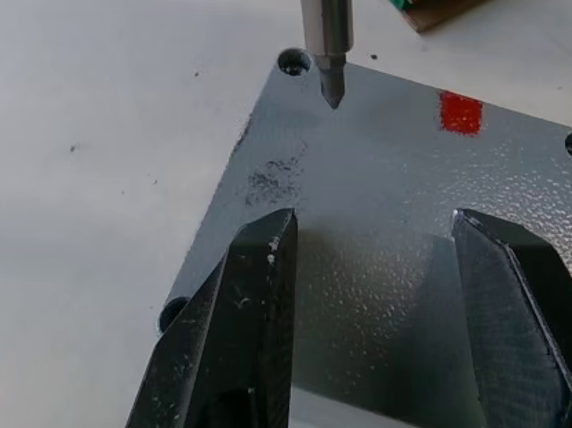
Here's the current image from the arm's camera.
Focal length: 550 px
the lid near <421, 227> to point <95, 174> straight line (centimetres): 10.9
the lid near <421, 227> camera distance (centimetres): 10.5
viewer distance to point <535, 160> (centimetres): 11.3
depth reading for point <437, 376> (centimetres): 9.3
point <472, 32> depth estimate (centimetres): 20.2
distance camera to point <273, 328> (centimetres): 7.0
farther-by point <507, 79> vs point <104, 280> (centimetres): 3.6
